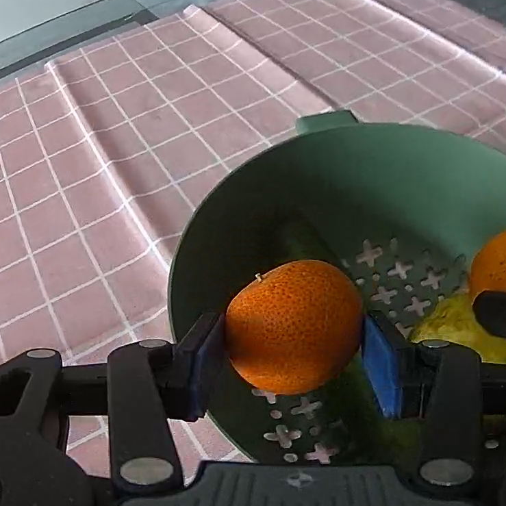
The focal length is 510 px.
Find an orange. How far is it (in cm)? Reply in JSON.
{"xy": [294, 326], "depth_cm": 13.6}
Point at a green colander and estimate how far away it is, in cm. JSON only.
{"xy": [405, 162], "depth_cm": 27.8}
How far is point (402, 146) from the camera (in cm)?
27.4
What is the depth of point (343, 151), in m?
0.274
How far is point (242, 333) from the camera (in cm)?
13.9
